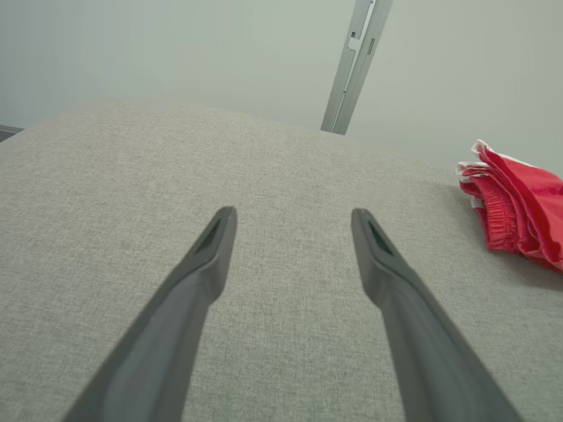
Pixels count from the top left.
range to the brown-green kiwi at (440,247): Not found
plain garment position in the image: (543,223)
